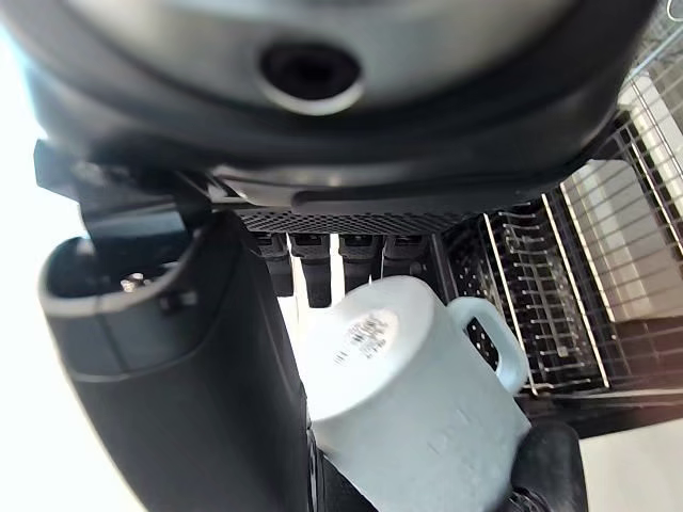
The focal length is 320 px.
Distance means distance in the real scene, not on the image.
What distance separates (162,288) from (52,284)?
0.017 metres

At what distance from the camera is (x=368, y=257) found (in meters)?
0.146

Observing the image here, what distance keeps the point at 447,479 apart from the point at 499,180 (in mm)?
102

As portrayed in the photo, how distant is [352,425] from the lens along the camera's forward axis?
0.341 feet

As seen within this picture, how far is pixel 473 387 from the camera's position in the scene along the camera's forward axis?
0.117 metres

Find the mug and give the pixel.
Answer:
(416, 405)

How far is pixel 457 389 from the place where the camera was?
113 mm

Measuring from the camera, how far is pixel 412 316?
0.114m

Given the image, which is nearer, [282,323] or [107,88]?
[107,88]

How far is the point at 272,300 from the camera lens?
0.074m

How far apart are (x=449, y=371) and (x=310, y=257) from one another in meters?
0.074

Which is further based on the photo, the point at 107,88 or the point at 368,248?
the point at 368,248

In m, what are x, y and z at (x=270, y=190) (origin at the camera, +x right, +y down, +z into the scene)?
(-0.013, -0.014, 0.059)

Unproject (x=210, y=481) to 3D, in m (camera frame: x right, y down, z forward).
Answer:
(-0.024, 0.040, 0.061)

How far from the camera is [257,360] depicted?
2.55 inches

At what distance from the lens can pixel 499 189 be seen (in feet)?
0.205
